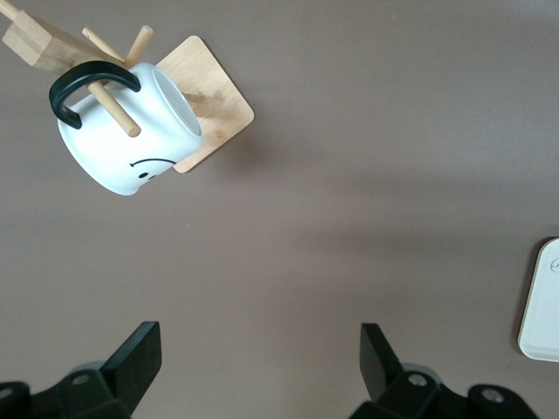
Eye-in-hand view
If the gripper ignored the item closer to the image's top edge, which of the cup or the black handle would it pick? the cup
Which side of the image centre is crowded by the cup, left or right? left
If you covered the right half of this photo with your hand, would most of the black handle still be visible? yes
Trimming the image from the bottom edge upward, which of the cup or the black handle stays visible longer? the black handle
